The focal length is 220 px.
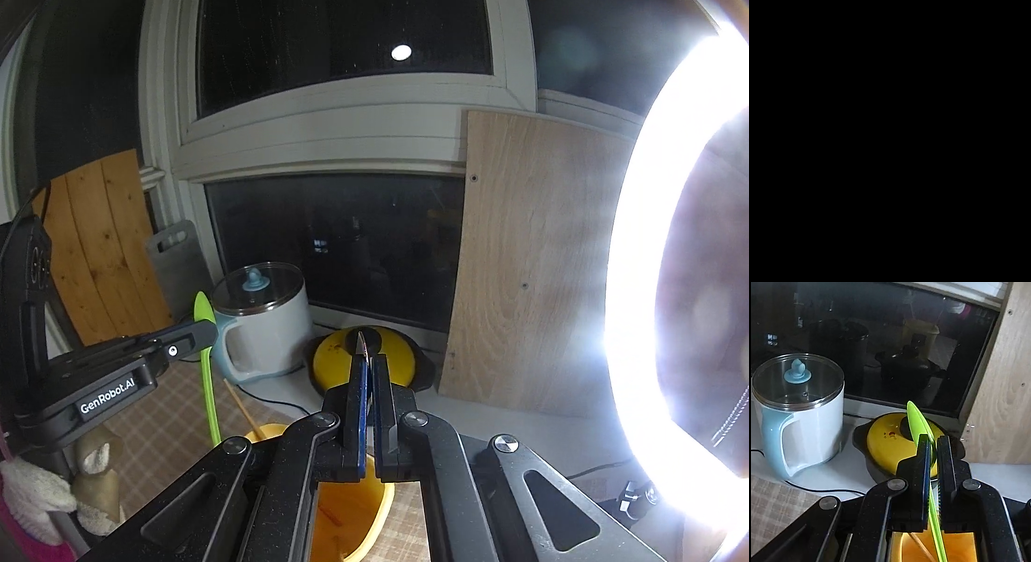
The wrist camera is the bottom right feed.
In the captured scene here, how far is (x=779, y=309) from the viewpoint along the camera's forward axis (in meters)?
0.397

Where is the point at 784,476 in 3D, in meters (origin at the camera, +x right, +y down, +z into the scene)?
(-0.173, 0.092, 0.316)

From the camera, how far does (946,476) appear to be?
85mm

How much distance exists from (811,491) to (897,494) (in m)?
0.321

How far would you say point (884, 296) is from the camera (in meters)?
0.374

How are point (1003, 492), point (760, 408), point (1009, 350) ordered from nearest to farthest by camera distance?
point (760, 408) < point (1009, 350) < point (1003, 492)

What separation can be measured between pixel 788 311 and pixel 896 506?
1.572 feet

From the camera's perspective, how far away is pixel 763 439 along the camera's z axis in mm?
272

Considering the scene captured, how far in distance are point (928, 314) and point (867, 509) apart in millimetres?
408

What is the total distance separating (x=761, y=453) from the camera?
14.84 inches

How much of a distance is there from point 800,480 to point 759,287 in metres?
0.417

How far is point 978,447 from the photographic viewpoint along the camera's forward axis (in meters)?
0.441

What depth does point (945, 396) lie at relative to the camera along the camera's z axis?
20.28 inches

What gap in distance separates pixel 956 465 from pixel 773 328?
50.9 cm

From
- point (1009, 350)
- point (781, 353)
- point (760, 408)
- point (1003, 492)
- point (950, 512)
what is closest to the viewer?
point (950, 512)

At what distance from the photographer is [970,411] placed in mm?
395

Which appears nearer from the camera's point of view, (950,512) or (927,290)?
(950,512)

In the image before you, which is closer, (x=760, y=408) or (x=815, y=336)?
(x=760, y=408)

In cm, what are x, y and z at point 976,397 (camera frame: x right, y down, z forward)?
(15.6, -4.3, 37.8)

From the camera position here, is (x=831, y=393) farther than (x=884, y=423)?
No

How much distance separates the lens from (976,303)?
0.357 m

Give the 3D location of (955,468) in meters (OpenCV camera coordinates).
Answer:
(0.027, 0.021, 0.091)

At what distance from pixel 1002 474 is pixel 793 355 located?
512mm
